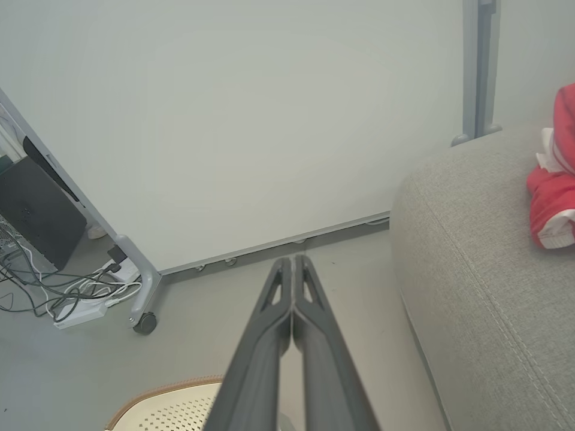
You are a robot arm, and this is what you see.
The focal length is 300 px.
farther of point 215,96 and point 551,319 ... point 215,96
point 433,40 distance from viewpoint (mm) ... 605
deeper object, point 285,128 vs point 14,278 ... point 14,278
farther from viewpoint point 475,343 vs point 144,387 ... point 144,387
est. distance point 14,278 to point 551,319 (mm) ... 1790
